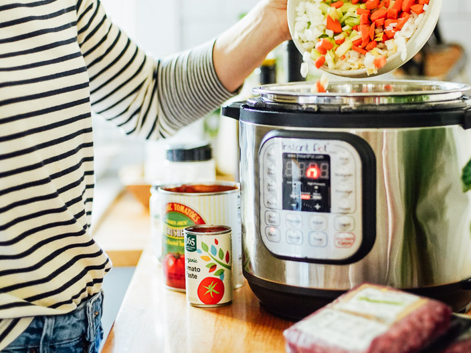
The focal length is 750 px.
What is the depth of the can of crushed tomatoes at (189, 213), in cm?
104.8
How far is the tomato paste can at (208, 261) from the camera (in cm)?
98.5
